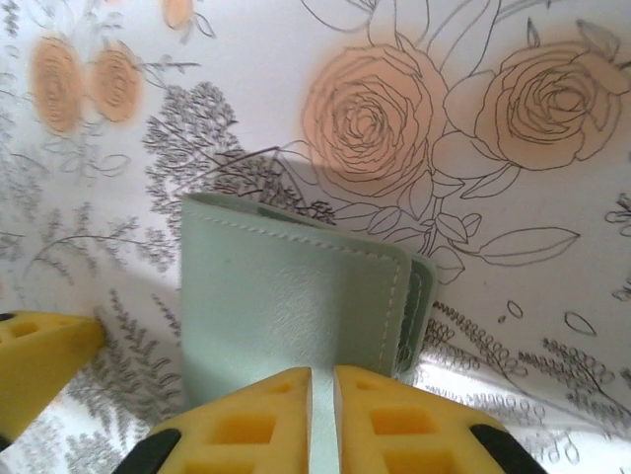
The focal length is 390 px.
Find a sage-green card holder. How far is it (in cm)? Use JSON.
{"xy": [286, 290], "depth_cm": 9.8}
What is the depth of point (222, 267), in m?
0.107
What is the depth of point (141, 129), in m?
0.144
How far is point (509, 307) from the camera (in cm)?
9.2
